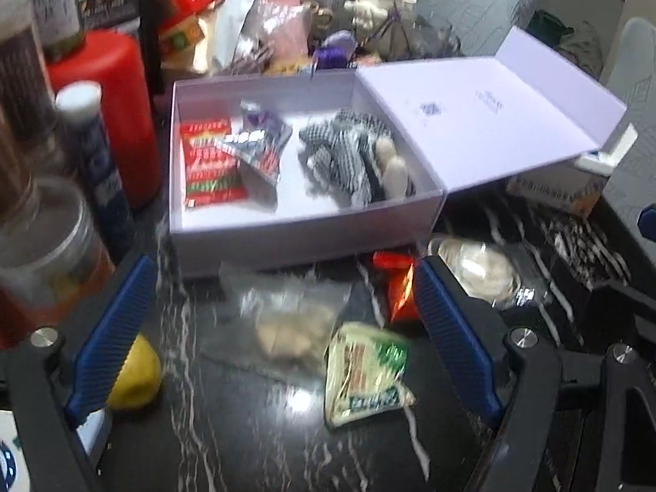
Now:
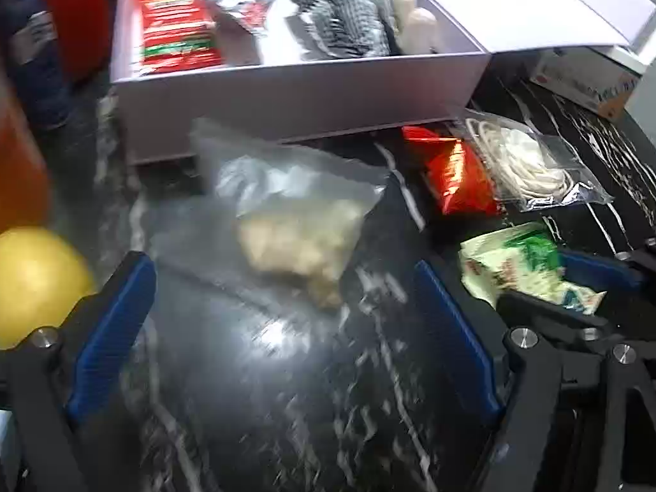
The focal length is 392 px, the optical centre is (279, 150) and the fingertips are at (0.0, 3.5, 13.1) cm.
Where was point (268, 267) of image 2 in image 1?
[276, 354]
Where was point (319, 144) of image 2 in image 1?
[313, 267]
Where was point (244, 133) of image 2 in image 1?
[254, 271]
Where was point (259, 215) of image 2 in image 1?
[268, 322]
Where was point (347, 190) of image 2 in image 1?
[324, 303]
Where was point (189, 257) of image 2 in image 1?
[223, 351]
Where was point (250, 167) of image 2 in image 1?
[260, 294]
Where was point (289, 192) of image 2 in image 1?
[286, 308]
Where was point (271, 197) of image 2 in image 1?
[274, 312]
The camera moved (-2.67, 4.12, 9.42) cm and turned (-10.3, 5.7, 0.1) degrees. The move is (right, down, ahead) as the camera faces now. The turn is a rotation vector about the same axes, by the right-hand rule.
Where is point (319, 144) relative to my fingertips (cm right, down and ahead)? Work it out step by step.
Match in image 1: (313, 267)
Lens distortion: too large to triangulate
Estimated depth: about 23.3 cm
Right of the camera = (x - centre x) * depth / focal length = (319 - 279) * 23.3 / 392 = 2.4 cm
Down from the camera = (y - centre y) * depth / focal length = (144 - 150) * 23.3 / 392 = -0.4 cm
Offset = (right, down, depth) - fingertips = (2.4, -0.4, 23.3) - (0.0, 3.5, 13.1) = (2.4, -3.9, 10.2) cm
Between the fingers? no
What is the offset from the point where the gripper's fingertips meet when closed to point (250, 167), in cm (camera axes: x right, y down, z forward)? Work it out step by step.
Match in image 1: (260, 294)
Lens distortion: too large to triangulate
Estimated depth: about 16.3 cm
Right of the camera = (x - centre x) * depth / focal length = (250 - 279) * 16.3 / 392 = -1.2 cm
Down from the camera = (y - centre y) * depth / focal length = (167 - 150) * 16.3 / 392 = 0.7 cm
Offset = (right, down, depth) - fingertips = (-1.2, 0.7, 16.3) - (0.0, 3.5, 13.1) = (-1.2, -2.8, 3.2) cm
Between the fingers? no
